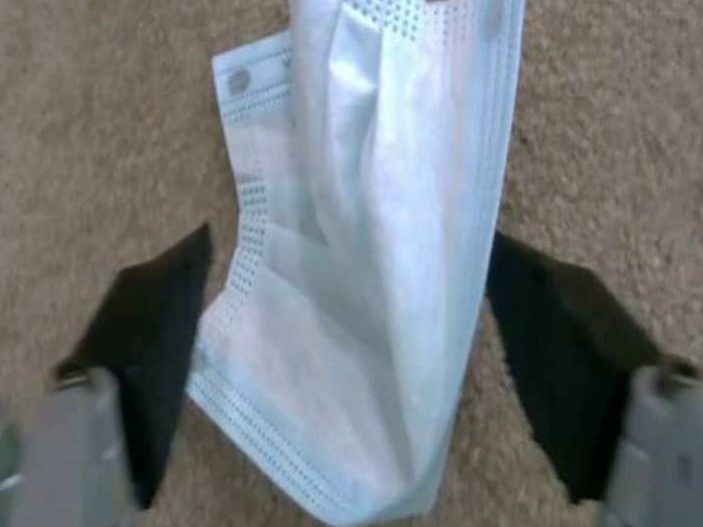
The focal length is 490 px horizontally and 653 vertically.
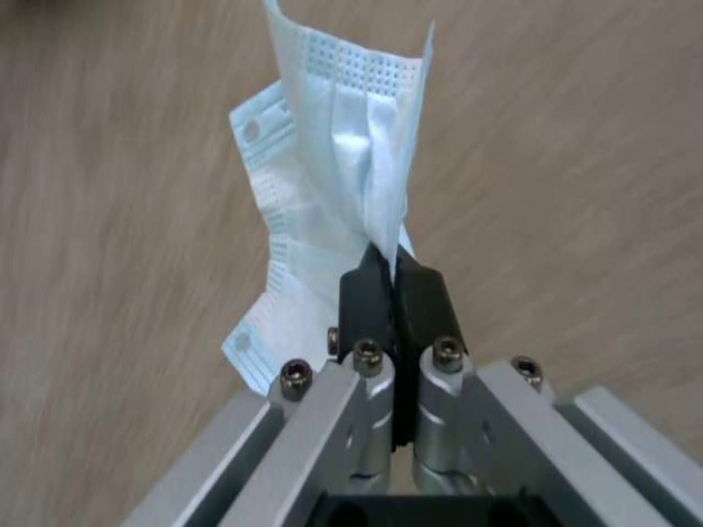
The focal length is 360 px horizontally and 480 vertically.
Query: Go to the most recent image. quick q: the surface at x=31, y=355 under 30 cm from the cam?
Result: yes
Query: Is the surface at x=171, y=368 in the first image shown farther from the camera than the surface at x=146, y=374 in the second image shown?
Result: no
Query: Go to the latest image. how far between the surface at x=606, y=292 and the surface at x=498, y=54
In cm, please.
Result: 11.7 cm
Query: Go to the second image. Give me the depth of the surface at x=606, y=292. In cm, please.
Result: 17.2 cm
